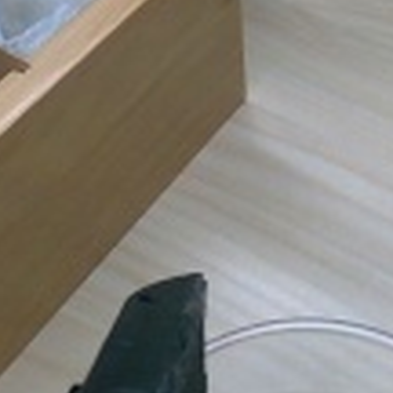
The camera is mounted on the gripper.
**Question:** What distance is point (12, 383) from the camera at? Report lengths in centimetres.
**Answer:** 23.6

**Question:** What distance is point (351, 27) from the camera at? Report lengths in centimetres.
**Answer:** 32.0

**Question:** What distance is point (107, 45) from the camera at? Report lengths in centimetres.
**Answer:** 21.6

